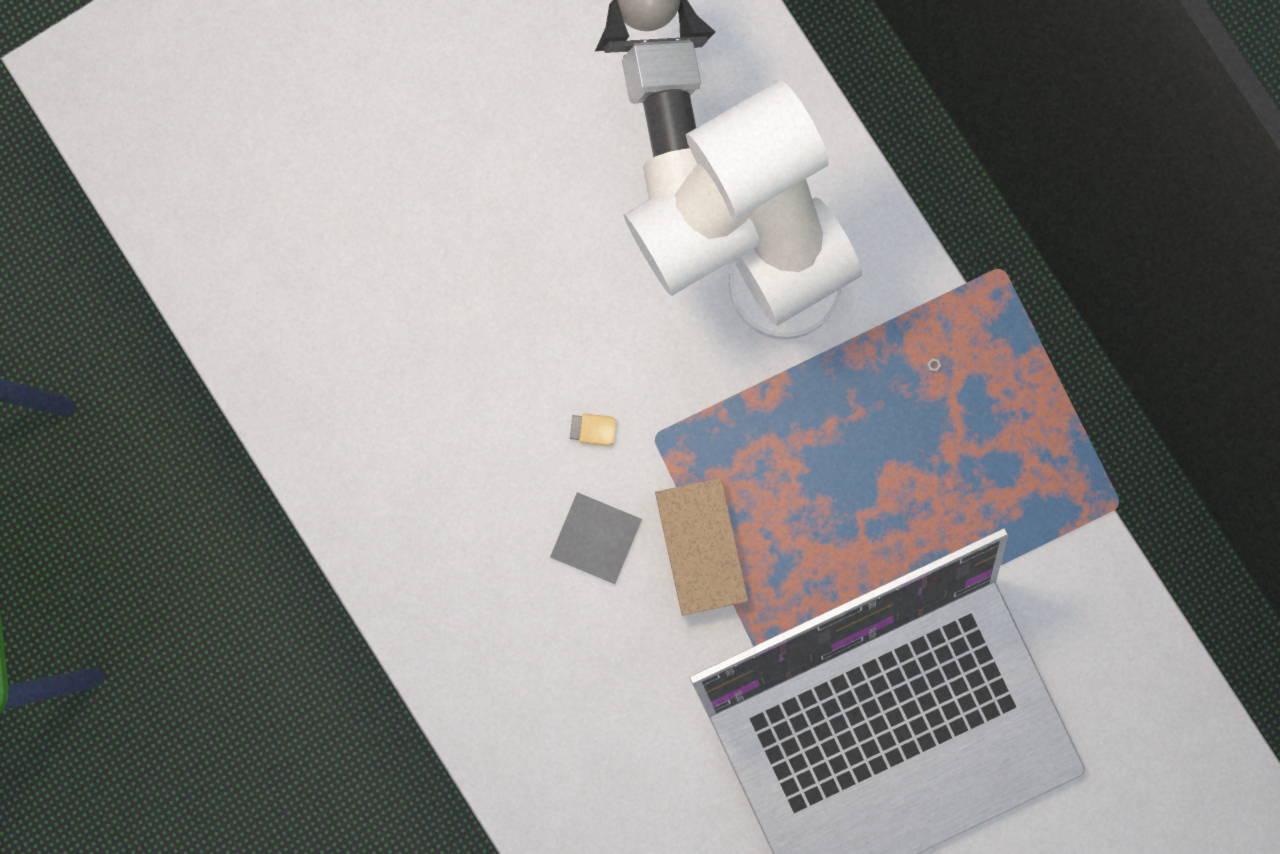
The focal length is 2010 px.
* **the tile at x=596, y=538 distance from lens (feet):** 7.1
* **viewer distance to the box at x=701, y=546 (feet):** 7.0
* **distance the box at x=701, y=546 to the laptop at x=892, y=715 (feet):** 0.9
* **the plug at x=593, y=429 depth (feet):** 7.1
